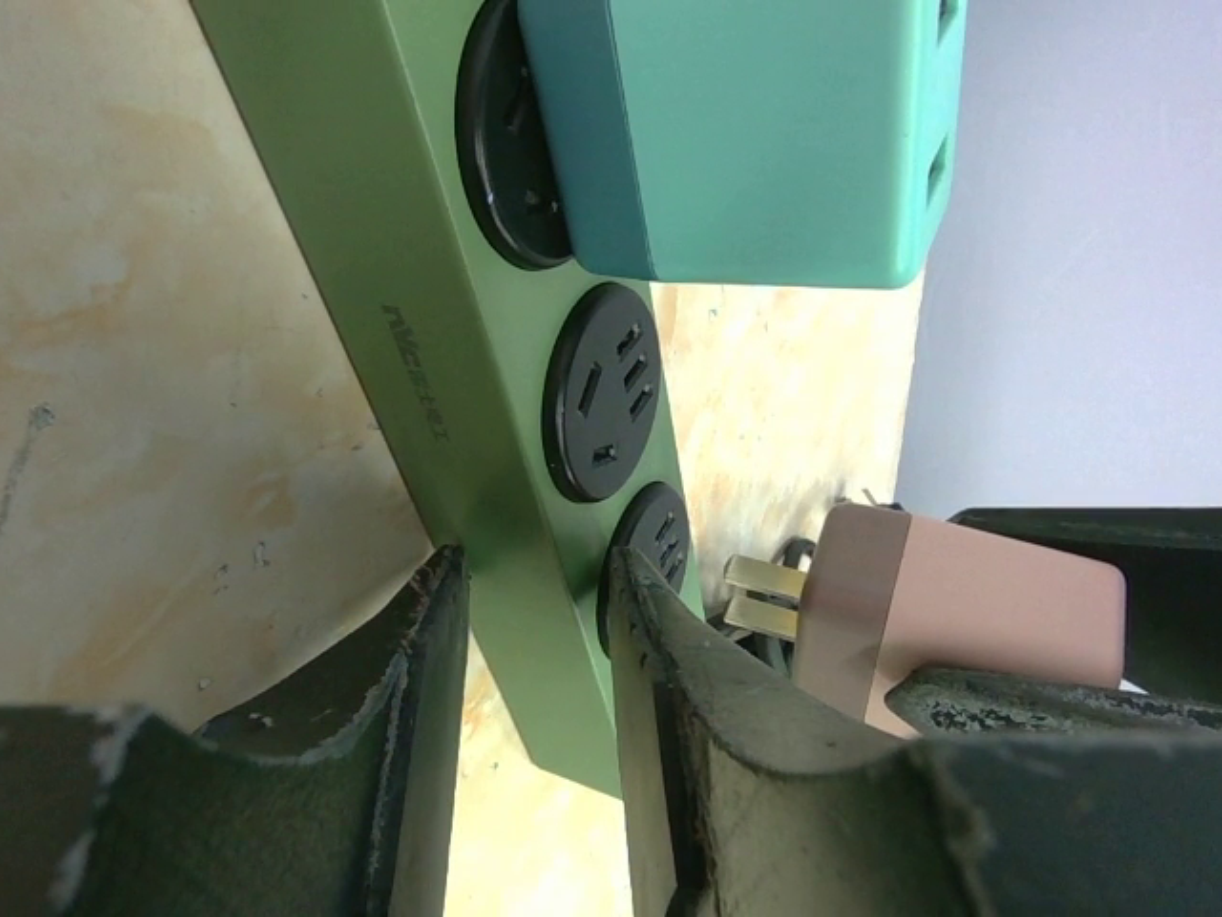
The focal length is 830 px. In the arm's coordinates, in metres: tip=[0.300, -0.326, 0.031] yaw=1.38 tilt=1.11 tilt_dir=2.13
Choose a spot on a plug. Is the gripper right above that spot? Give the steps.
Plug: at (965, 608)
Spot straight below the gripper: (536, 565)
Gap right in the picture: about 0.017 m
Gap up in the picture: about 0.001 m
Picture right, in the arm's axes = (cos(yaw), sin(yaw)) = (cos(1.38), sin(1.38)) = (0.190, 0.982)
Picture up, in the arm's axes = (-sin(yaw), cos(yaw)) = (-0.982, 0.190)
Move = gap right * picture right + gap up * picture up = 0.017 * (0.190, 0.982) + 0.001 * (-0.982, 0.190) = (0.002, 0.017) m
Target = tip + move = (0.300, -0.326) + (0.002, 0.017) = (0.302, -0.309) m
Distance to move = sqrt(0.002^2 + 0.017^2) = 0.017 m
Lined up (within 0.02 m)? 0.017 < 0.02, so yes
